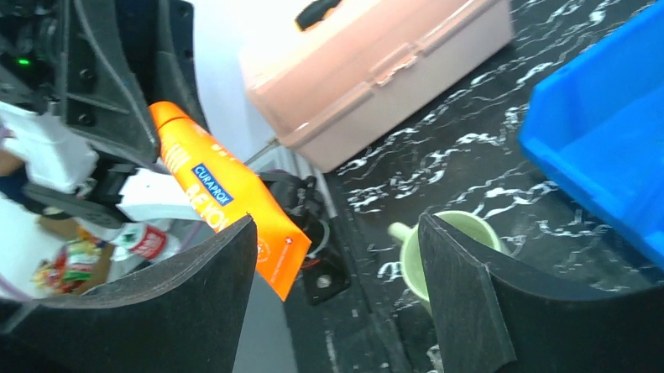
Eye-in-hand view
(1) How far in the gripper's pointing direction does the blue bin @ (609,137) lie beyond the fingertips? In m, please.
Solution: 0.222 m.
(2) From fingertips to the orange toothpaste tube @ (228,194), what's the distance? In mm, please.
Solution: 68 mm.
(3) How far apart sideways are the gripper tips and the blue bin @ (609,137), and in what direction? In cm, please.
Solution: My estimate is 32.5 cm right.
